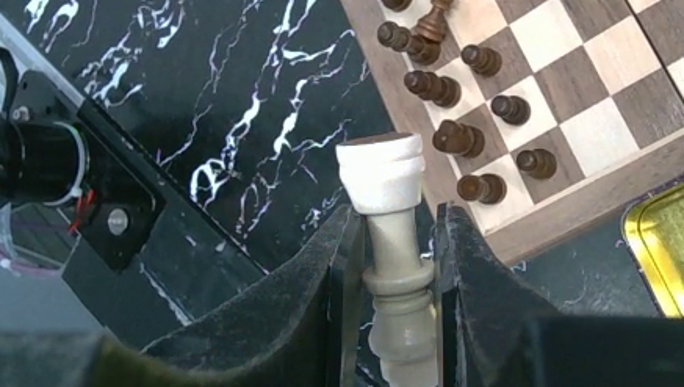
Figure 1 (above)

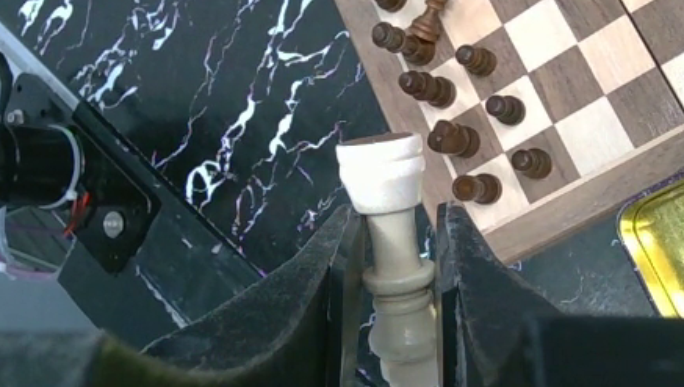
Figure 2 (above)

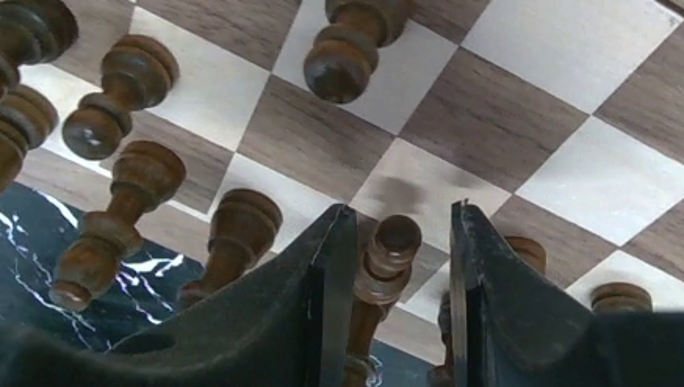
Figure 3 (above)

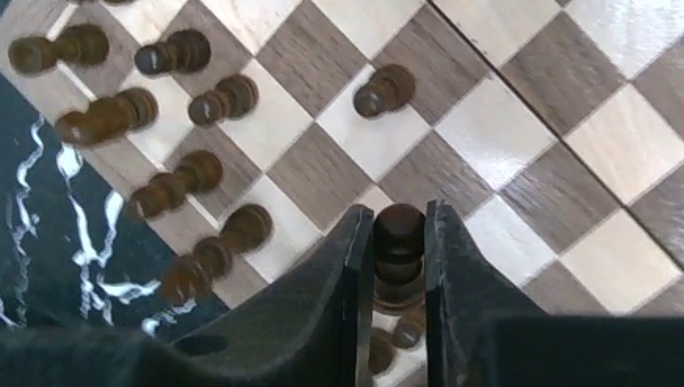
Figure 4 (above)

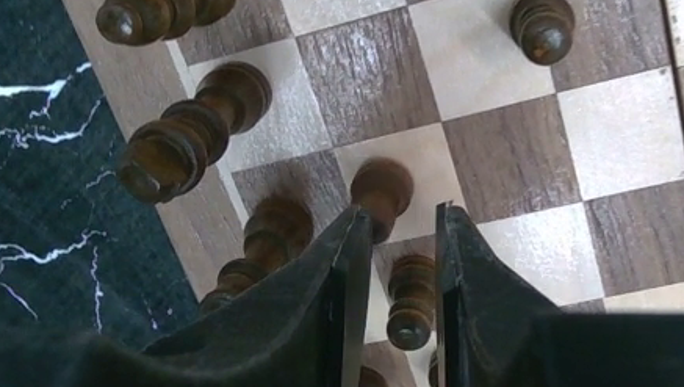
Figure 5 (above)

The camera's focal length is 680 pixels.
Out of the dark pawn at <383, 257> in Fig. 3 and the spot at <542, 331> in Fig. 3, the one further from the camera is the dark pawn at <383, 257> in Fig. 3.
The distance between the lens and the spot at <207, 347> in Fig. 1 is 7.9 centimeters.
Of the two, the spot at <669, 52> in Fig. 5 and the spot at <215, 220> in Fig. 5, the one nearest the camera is the spot at <669, 52> in Fig. 5.
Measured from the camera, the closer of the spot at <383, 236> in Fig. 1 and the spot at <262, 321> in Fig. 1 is the spot at <262, 321> in Fig. 1.
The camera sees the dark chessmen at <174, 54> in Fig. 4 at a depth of 22.9 centimeters.
